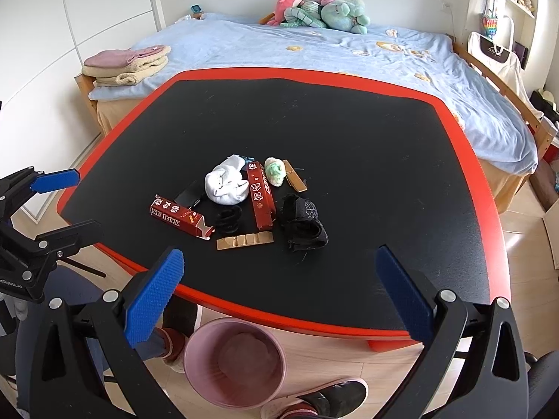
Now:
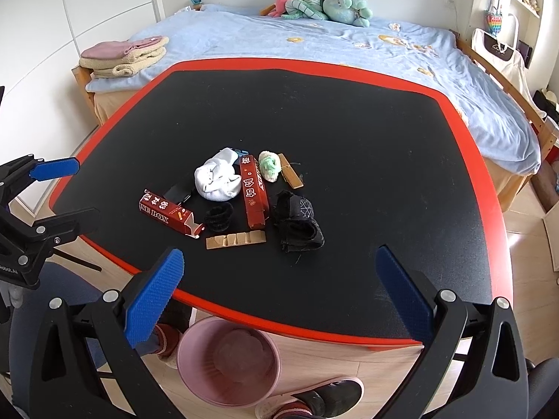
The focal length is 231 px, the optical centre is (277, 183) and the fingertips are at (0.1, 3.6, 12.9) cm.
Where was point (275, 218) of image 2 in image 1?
[282, 220]
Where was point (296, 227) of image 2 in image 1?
[301, 227]
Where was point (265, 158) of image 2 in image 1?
[271, 164]
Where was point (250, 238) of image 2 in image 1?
[258, 239]
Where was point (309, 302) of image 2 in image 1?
[314, 297]
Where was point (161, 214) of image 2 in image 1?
[173, 218]
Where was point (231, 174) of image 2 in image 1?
[239, 180]
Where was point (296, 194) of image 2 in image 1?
[301, 196]
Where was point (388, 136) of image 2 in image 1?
[386, 142]
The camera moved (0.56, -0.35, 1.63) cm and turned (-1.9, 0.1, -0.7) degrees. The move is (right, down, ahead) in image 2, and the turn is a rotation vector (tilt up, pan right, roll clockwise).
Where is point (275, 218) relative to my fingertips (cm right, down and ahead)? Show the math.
In image 1: (282, 220)
Lens distortion: small
With the camera's turn undone = (282, 220) rotated by (1.9, -0.1, 0.7) degrees = (281, 212)
Disparity in x = 281 − 275 = 6 px, too small to triangulate
Estimated depth ≈ 21.5 cm
Right of the camera = (x − centre x) × depth / focal length = (275 − 277) × 21.5 / 231 = -0.2 cm
Down from the camera = (y − centre y) × depth / focal length = (218 − 183) × 21.5 / 231 = 3.3 cm
Offset = (right, down, depth) − fingertips = (-0.2, 3.3, 21.5) − (0.1, 3.6, 12.9) = (-0.3, -0.3, 8.6) cm
Would closing now pinch that exact spot? no
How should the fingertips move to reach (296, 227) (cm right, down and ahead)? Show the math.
In image 1: (301, 227)
Lens distortion: small
With the camera's turn undone = (301, 227) rotated by (1.9, -0.1, 0.7) degrees = (300, 219)
Disparity in y = 219 − 227 = -8 px, too small to triangulate
Estimated depth ≈ 19.6 cm
Right of the camera = (x − centre x) × depth / focal length = (296 − 277) × 19.6 / 231 = 1.6 cm
Down from the camera = (y − centre y) × depth / focal length = (227 − 183) × 19.6 / 231 = 3.7 cm
Offset = (right, down, depth) − fingertips = (1.6, 3.7, 19.6) − (0.1, 3.6, 12.9) = (1.5, 0.1, 6.7) cm
Would closing now pinch that exact spot? no
